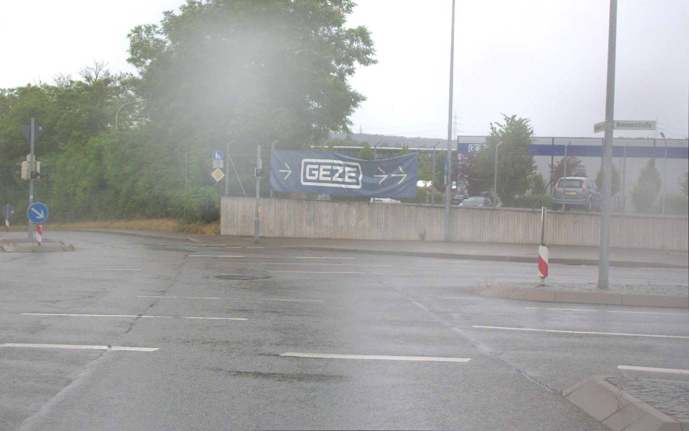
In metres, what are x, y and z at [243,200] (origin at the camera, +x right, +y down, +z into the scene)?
(-3.73, -0.41, 46.53)

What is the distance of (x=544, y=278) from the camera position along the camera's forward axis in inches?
790

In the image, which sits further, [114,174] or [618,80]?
[114,174]

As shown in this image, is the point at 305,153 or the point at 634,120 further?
the point at 305,153

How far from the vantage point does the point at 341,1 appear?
166ft

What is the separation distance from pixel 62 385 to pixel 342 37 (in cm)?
4106

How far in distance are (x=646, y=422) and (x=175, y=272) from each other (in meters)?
18.0

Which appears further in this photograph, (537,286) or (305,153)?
(305,153)

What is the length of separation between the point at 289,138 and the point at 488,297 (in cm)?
3107

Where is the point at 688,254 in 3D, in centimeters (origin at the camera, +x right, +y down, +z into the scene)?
(939, 117, 3332)

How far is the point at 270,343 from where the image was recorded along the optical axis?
12936 millimetres

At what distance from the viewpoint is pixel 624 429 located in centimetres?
792

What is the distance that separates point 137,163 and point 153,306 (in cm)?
5698

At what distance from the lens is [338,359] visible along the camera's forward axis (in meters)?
11.6

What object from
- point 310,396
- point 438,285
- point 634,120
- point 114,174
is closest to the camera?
point 310,396

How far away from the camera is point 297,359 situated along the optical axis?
37.5 ft

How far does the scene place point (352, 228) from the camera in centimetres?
4274

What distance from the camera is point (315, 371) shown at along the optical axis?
425 inches

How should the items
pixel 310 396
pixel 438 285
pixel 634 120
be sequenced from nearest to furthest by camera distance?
pixel 310 396
pixel 634 120
pixel 438 285

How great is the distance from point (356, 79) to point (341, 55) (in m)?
3.97

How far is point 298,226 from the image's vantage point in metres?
44.6

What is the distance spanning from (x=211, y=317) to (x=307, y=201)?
28.8 m

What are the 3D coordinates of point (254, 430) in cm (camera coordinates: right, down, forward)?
(-57, 142, 801)
